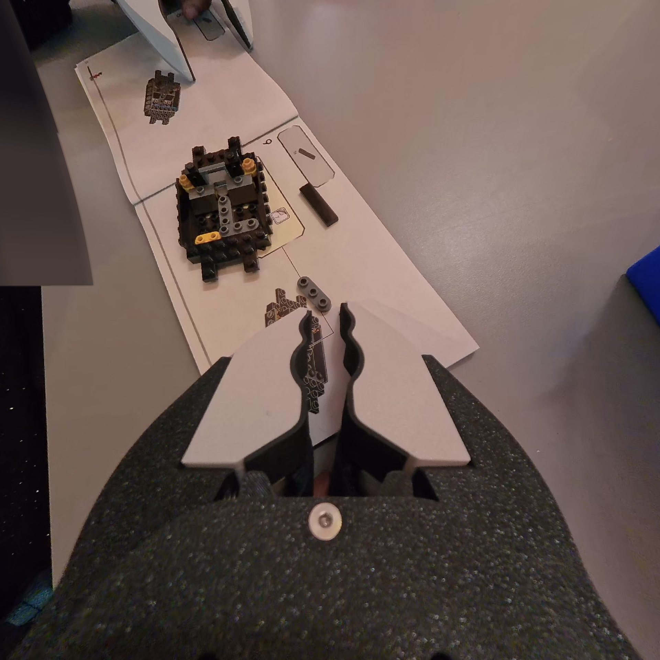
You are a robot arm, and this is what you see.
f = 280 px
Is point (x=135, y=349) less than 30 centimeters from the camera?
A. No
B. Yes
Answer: B.
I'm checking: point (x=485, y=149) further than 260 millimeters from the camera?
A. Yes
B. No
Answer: B.
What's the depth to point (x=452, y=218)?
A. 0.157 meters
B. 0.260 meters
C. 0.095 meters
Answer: A.
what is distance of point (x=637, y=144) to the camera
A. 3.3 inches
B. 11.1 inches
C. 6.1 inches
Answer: C.
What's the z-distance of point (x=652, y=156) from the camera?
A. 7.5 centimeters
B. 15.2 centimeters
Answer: B.
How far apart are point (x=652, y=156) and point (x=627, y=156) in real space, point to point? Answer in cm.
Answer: 1.2 centimeters
